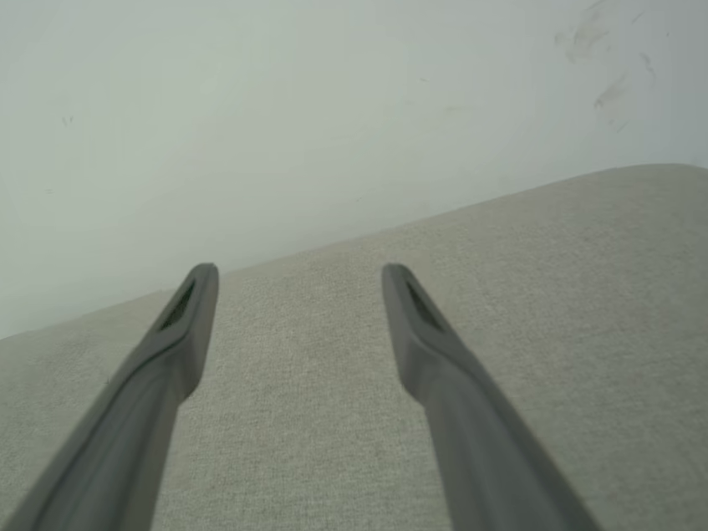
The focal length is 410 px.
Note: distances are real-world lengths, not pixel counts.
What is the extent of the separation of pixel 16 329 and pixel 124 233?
374 mm

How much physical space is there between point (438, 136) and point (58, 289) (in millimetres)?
740

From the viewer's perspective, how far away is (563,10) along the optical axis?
54.0cm

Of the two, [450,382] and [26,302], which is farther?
[26,302]

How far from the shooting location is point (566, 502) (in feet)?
0.192

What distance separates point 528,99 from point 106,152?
0.635 metres

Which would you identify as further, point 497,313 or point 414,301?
point 497,313

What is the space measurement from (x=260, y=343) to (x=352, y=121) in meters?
0.381

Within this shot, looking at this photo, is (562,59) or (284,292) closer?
(284,292)

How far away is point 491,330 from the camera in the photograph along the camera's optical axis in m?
0.297

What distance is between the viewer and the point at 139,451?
6.2 centimetres

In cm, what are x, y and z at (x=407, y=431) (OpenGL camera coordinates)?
(3.0, -9.7, -24.5)

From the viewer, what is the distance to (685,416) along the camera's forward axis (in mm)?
222

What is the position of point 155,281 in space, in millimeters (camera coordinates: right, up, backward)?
(-368, -30, -711)

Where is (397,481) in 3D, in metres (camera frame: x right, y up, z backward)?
(0.023, -0.115, -0.224)

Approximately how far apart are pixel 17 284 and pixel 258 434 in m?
0.743

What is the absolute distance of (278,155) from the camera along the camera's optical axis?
61.1cm

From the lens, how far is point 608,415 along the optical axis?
231mm

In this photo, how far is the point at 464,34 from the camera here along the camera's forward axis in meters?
0.547

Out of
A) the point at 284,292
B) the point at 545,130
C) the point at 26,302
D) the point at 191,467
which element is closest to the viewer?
the point at 191,467

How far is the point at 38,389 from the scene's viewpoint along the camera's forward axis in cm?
37.7

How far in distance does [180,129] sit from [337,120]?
239 mm

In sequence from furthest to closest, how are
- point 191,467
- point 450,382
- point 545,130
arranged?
point 545,130, point 191,467, point 450,382
